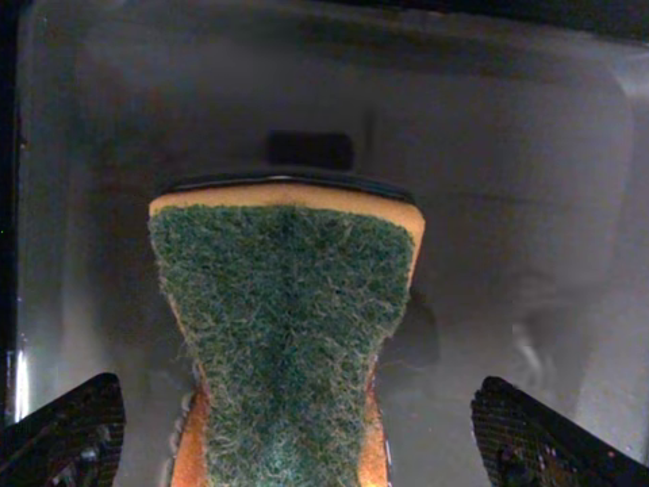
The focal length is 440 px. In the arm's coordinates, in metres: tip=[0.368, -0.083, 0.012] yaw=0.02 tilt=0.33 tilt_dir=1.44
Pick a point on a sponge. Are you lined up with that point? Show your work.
Sponge: at (285, 256)
Spot straight below the gripper: (295, 399)
Offset right in the picture ≈ -0.003 m
Offset up in the picture ≈ 0.033 m
Picture right, in the arm's axes = (cos(yaw), sin(yaw)) = (cos(0.02), sin(0.02)) = (1.000, 0.020)
Picture up, in the arm's axes = (-sin(yaw), cos(yaw)) = (-0.020, 1.000)
Move = offset right * picture right + offset up * picture up = -0.003 * (1.000, 0.020) + 0.033 * (-0.020, 1.000) = (-0.004, 0.033) m
Goal = tip + move = (0.368, -0.083) + (-0.004, 0.033) = (0.364, -0.050) m
Distance to move = sqrt((-0.004)^2 + 0.033^2) = 0.033 m
Lined up (within 0.02 m)? 0.033 >= 0.02, so no
